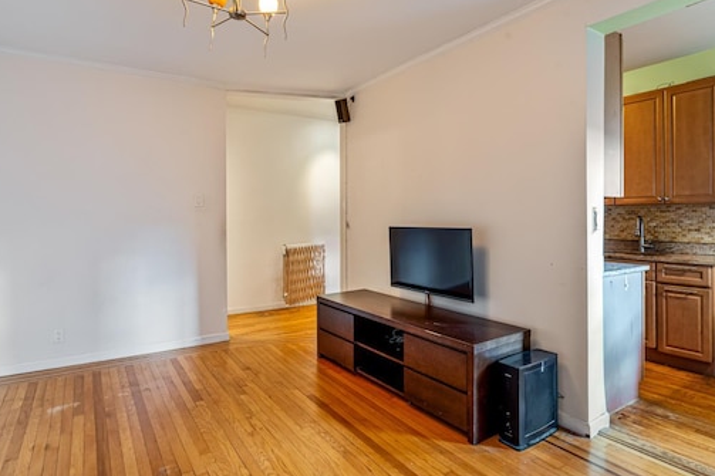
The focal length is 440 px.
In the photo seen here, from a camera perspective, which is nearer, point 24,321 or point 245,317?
point 24,321

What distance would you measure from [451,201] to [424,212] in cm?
33

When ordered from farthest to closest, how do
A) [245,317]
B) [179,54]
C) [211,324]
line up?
[245,317] > [211,324] > [179,54]

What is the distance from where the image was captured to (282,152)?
600 centimetres

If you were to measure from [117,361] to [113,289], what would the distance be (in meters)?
0.63

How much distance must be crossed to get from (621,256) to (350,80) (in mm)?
2991

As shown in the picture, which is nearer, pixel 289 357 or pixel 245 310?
pixel 289 357

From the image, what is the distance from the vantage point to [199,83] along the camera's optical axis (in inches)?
168

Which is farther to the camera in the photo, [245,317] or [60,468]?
[245,317]

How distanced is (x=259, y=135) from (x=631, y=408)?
4.92 metres

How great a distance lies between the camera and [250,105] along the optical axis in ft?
18.3

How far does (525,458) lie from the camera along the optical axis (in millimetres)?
2327

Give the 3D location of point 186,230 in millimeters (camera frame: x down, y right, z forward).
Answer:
(-74, -1654, 4289)

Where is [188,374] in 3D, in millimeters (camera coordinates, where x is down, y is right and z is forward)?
(1092, -1356, 3588)

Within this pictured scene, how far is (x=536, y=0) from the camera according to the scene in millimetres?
2591

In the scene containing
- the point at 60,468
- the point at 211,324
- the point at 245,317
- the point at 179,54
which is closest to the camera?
the point at 60,468

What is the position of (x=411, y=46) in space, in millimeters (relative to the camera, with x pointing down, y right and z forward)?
(-1500, 423, 3358)

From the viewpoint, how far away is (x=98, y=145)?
3.87 metres

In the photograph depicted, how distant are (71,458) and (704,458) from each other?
331 centimetres

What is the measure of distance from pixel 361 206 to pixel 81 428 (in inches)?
113

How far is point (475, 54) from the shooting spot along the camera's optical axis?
308 centimetres

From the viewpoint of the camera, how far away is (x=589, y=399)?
252 centimetres

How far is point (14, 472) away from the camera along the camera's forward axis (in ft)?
7.48
